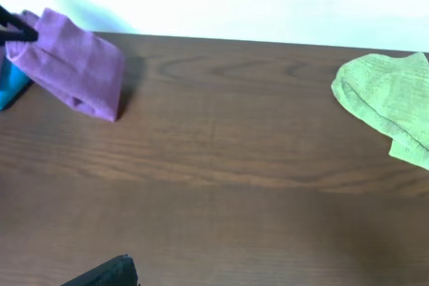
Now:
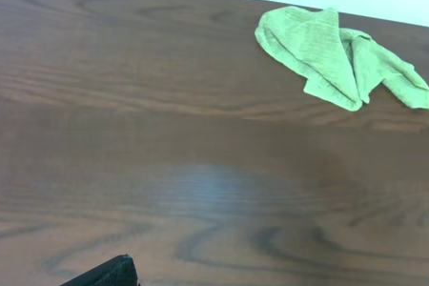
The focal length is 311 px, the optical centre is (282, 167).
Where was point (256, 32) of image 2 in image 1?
[333, 87]
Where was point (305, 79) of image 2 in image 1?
[390, 139]
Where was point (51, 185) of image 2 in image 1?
hidden
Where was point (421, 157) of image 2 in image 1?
out of view
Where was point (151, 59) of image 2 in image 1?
[224, 124]
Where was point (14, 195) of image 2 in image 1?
hidden
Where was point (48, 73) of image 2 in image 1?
[129, 146]
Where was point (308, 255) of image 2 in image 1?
out of view
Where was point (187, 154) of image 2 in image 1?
[260, 237]
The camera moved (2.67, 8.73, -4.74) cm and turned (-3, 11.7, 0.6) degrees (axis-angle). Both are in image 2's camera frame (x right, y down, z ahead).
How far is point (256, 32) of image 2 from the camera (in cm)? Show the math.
In image 1: (333, 87)
Lens distortion: small
Without the rotation = (333, 87) rotated by (3, -11.7, -0.6) degrees = (268, 70)
Disparity in y = 70 − 32 = 38 px
Pixels from centre = 70 − 167 = -97 px
Depth = (focal length × move down − pixels from centre × move ahead) / disparity = (311 × 8.73 − (-97) × (-4.74)) / 38 = (2715.03 − 459.78) / 38 = 2255.25 / 38 = 59.3 cm
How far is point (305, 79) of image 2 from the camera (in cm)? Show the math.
In image 1: (390, 139)
Lens distortion: small
Without the rotation = (390, 139) rotated by (3, -11.7, -0.6) degrees = (323, 123)
Disparity in y = 123 − 79 = 44 px
Pixels from centre = 123 − 167 = -44 px
Depth = (focal length × move down − pixels from centre × move ahead) / disparity = (311 × 8.73 − (-44) × (-4.74)) / 44 = (2715.03 − 208.56) / 44 = 2506.47 / 44 = 57.0 cm
